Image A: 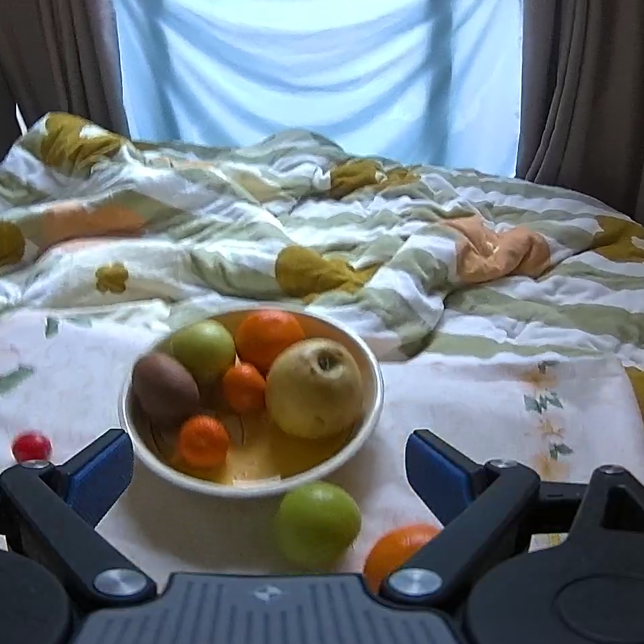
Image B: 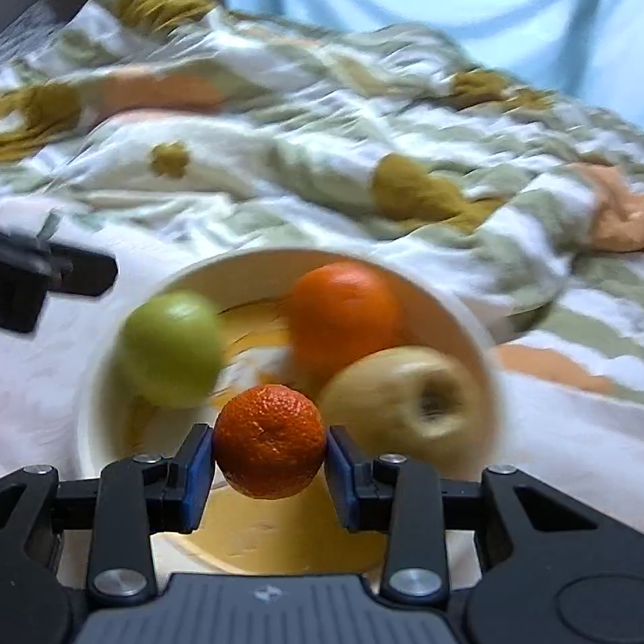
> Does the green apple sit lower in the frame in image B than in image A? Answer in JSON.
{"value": "no"}
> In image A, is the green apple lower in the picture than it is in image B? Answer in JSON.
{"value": "yes"}
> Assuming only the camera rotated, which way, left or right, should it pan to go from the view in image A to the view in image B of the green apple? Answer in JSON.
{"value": "right"}
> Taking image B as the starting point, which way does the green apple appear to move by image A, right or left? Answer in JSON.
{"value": "right"}
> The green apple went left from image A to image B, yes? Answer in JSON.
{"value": "yes"}
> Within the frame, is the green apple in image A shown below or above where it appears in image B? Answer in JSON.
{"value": "below"}
